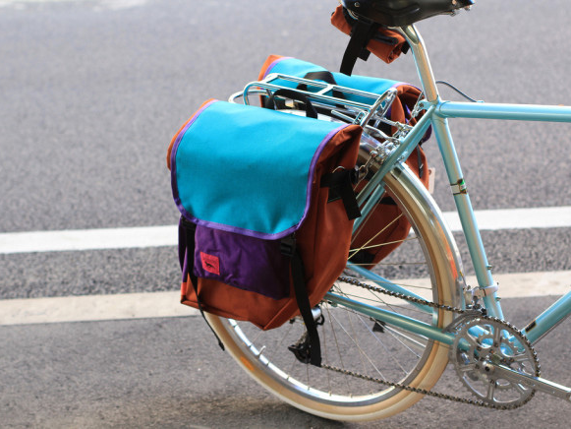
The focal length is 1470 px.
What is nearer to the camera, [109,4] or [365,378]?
[365,378]

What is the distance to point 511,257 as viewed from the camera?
277 inches

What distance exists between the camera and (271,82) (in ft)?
15.6

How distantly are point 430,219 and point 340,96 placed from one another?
552 mm

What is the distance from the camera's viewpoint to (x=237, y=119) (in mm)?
4155

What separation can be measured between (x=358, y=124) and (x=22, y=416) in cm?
193

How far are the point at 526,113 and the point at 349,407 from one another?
1489 millimetres

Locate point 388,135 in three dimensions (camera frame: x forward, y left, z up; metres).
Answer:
(4.62, -0.32, 0.25)

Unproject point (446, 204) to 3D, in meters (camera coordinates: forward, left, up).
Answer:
(8.07, -0.88, 0.06)

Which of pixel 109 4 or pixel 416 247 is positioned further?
pixel 109 4

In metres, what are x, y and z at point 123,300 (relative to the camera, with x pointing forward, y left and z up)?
(6.72, 0.74, -0.39)

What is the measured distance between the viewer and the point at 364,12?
4.20 meters

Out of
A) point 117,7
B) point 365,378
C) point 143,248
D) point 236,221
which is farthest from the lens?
point 117,7

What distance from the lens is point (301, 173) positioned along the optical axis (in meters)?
3.82

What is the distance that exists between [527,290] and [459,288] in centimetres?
224

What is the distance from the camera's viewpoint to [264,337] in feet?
19.8

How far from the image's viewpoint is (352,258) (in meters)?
5.00

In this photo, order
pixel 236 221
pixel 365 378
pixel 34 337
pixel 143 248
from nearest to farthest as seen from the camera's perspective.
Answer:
pixel 236 221
pixel 365 378
pixel 34 337
pixel 143 248

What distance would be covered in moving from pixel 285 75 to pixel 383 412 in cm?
117

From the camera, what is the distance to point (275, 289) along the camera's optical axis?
13.6 ft

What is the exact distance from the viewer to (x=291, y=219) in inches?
155

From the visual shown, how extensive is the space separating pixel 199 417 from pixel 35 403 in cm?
64

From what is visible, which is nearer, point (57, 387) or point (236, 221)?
point (236, 221)
